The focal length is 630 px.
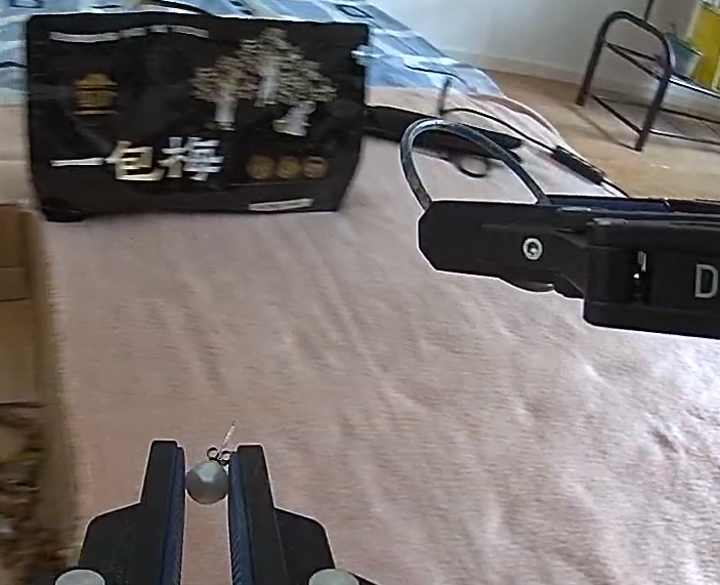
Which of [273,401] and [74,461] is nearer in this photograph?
[74,461]

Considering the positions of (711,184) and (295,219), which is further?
(711,184)

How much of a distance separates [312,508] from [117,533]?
0.20 meters

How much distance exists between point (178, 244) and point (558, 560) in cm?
30.3

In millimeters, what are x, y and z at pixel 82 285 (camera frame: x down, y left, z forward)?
(-5, 165, 353)

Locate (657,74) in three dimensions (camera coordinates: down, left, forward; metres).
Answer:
(-0.677, -0.993, 1.795)

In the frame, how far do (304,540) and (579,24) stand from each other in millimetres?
2489

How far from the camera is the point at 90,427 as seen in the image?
279mm

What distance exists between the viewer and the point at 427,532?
286 mm

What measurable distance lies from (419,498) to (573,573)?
0.302 feet

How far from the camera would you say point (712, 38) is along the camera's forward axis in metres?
1.93

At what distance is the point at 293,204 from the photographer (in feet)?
1.52

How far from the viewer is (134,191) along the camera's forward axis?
0.40 metres

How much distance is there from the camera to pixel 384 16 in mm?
1123

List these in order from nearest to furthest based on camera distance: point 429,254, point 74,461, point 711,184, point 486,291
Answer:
point 429,254 < point 74,461 < point 486,291 < point 711,184

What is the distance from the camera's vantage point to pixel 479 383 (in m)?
0.38

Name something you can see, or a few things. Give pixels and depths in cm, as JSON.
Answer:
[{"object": "bed", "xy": [405, 476], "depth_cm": 30.8}, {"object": "small round grey metal pendant", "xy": [205, 484], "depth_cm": 11.7}]

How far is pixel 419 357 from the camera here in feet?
1.25
